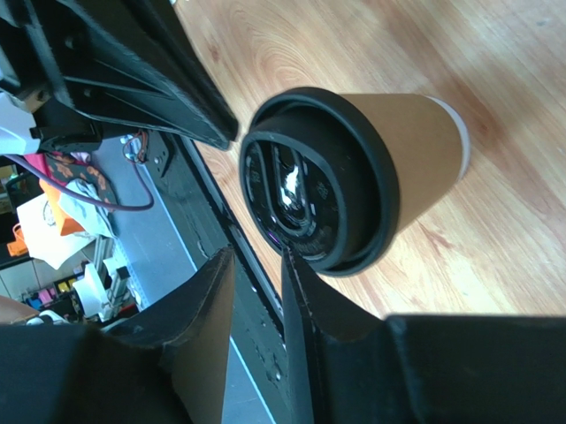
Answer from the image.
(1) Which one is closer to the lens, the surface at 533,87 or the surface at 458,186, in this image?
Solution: The surface at 533,87 is closer.
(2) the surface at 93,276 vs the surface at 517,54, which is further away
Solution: The surface at 93,276 is further.
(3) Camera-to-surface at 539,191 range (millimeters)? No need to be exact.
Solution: The camera is 194 millimetres from the surface at 539,191.
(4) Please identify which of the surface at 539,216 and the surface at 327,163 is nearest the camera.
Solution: The surface at 327,163 sits closer.
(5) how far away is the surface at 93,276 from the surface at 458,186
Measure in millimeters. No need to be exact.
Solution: Around 1103 millimetres.
